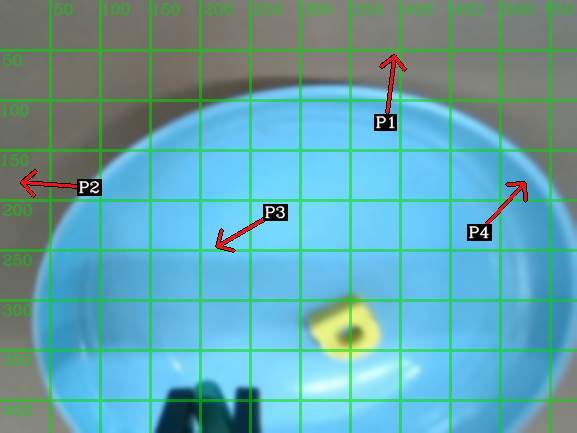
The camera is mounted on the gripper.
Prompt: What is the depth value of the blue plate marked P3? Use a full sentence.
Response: From the lens, the blue plate marked P3 is about 18.6 cm away.

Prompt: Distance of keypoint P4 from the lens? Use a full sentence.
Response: Keypoint P4 has a depth from the camera of 17.7 cm.

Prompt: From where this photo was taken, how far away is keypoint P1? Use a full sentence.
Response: The estimated depth of keypoint P1 from the camera is 16.5 cm.

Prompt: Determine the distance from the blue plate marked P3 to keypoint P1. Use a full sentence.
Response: A straight line from the blue plate marked P3 to keypoint P1 would be 8.8 cm long.

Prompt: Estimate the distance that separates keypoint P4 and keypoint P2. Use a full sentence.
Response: As the crow flies, keypoint P4 to keypoint P2 is 17.2 cm.

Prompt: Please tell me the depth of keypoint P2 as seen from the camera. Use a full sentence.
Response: The range from the camera to keypoint P2 is 17.1 cm.

